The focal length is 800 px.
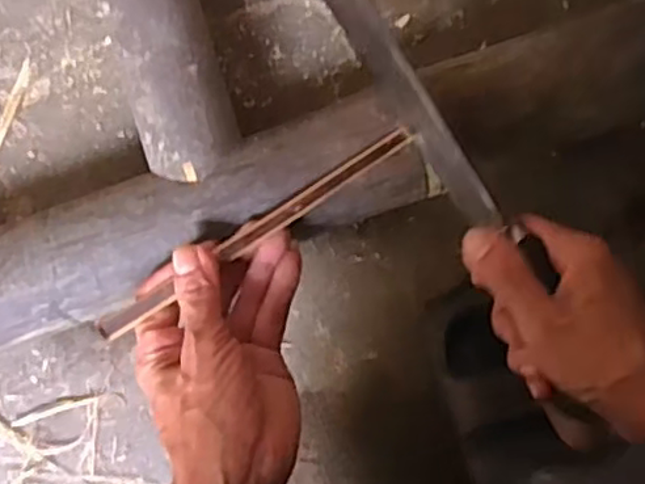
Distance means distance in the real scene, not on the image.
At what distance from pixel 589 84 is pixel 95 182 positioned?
31.4cm

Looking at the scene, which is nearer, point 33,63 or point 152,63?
point 152,63

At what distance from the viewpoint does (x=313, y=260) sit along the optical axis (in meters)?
0.52

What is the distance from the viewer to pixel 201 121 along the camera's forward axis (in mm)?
448

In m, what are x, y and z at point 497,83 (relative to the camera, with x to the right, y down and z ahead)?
(0.096, -0.087, 0.432)

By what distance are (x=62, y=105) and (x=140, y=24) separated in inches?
4.20

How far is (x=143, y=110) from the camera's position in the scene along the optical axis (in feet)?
1.48

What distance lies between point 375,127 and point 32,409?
29.5cm

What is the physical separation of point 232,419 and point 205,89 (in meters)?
0.18

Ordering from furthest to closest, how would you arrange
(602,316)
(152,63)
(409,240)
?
(409,240) → (152,63) → (602,316)

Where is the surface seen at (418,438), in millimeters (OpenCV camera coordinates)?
(63, 128, 528)

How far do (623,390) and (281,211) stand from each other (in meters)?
0.19

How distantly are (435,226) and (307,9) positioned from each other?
16.3 cm

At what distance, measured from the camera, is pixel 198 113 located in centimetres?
44.8

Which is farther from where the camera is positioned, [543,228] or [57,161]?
[57,161]

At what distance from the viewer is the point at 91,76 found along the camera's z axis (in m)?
0.51

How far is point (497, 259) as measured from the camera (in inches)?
15.41

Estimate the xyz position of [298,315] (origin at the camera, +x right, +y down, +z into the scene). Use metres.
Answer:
(-0.016, 0.048, 0.525)

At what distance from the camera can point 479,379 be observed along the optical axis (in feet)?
1.60

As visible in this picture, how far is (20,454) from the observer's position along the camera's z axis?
0.53m

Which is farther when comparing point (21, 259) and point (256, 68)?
point (256, 68)

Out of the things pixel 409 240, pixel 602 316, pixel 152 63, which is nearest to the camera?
pixel 602 316

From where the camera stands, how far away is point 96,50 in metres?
0.51
